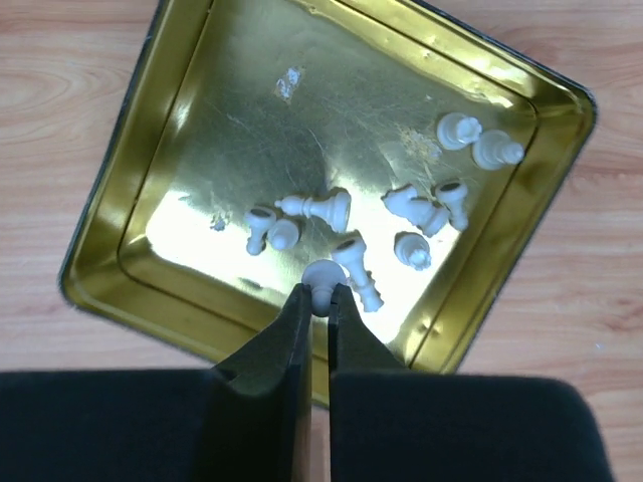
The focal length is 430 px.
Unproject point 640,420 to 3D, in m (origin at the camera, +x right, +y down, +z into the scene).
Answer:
(0.191, 0.108, 0.248)

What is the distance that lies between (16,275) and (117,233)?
7.0cm

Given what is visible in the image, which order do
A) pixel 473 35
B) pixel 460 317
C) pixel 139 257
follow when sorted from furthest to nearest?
pixel 139 257 > pixel 460 317 > pixel 473 35

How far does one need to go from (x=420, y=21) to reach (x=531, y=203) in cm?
9.3

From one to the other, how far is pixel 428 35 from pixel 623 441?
0.854 feet

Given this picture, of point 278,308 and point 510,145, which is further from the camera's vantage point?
point 278,308

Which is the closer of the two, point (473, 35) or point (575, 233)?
point (473, 35)

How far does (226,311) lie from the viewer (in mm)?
236

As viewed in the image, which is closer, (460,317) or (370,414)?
(370,414)

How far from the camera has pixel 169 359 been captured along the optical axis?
247 millimetres

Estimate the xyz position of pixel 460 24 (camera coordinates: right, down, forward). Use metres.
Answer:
(0.052, -0.081, 0.157)

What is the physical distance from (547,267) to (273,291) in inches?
5.89

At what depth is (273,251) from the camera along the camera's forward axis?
9.00 inches

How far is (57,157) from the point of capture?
0.225m

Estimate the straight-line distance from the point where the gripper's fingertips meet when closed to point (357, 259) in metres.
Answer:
0.075

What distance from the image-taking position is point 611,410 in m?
0.247

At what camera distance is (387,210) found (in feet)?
0.727

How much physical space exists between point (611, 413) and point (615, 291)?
76 millimetres

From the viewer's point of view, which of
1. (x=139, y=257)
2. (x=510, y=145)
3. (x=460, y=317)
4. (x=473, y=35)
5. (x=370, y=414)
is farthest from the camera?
(x=139, y=257)

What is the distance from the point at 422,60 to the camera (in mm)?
206

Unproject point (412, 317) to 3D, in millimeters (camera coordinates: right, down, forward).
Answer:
(50, 42, 233)

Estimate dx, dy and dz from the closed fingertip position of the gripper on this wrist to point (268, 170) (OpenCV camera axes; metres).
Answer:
(-0.028, -0.054, 0.071)

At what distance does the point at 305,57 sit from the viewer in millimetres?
208

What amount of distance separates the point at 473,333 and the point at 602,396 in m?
0.129

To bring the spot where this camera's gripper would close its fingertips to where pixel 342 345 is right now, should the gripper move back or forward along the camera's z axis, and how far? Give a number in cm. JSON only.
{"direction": "back", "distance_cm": 6.0}

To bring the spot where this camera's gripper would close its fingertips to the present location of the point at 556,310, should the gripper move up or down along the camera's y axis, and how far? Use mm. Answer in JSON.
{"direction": "down", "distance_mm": 21}

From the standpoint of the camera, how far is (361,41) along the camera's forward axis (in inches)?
8.10
